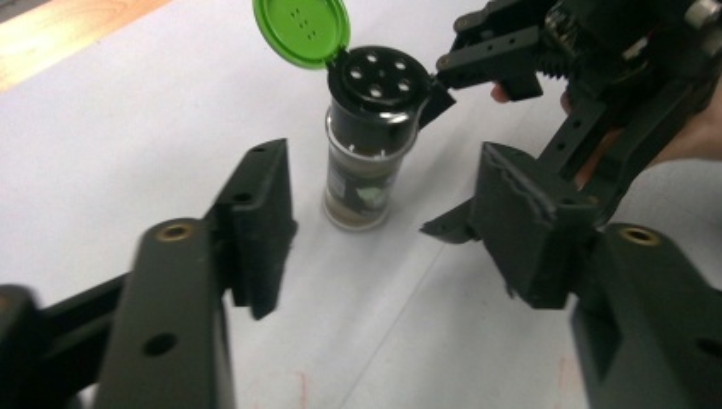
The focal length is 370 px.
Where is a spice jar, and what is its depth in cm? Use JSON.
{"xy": [370, 145], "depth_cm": 15.2}
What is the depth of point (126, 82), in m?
0.262
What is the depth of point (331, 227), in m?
0.225
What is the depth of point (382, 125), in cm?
13.9
